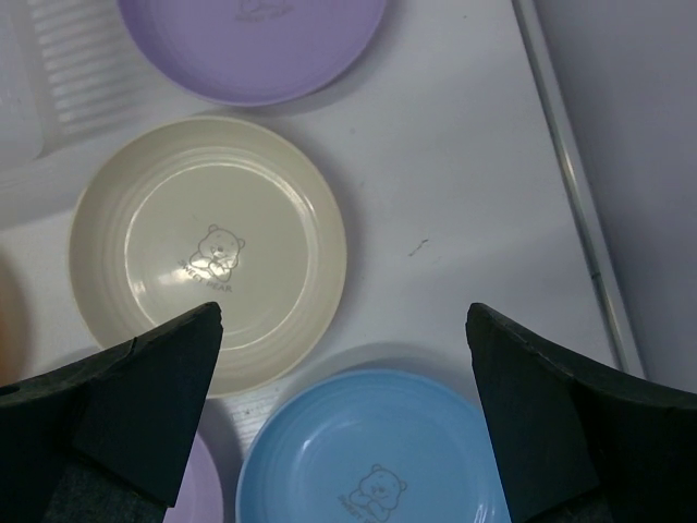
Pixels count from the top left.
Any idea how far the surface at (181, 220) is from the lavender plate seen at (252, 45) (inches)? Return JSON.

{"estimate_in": 5.6}

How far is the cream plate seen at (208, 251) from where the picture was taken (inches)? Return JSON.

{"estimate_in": 12.6}

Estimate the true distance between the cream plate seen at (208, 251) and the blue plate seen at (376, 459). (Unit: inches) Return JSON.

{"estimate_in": 7.9}

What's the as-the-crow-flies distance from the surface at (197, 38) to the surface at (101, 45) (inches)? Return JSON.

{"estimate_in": 2.9}

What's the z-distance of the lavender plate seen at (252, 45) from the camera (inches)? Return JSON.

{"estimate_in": 12.7}

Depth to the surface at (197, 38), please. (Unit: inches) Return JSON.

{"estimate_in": 12.7}

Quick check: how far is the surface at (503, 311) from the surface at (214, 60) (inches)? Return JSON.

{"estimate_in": 11.4}

